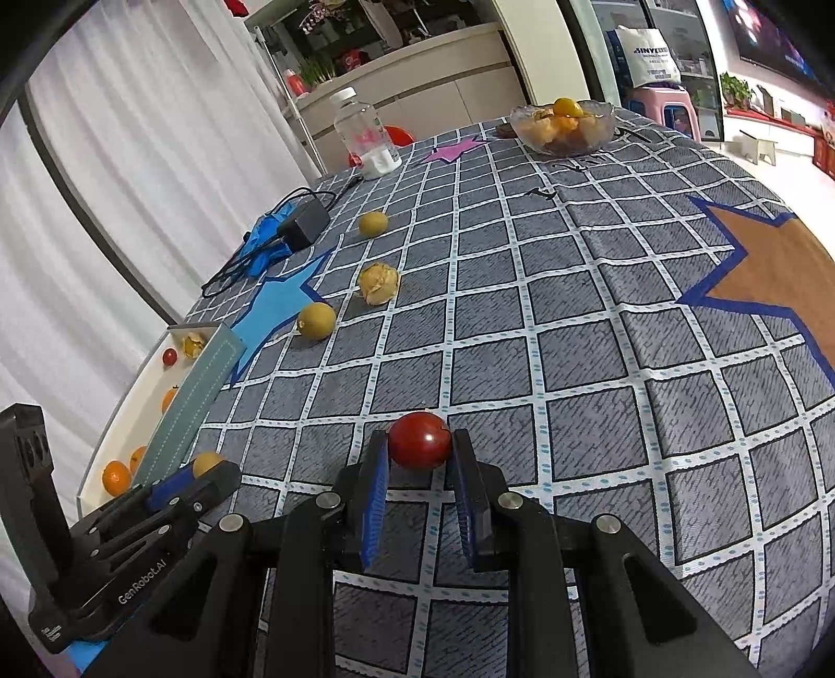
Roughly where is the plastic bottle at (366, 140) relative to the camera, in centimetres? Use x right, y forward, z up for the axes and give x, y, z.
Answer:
(-8.1, 40.2, 32.7)
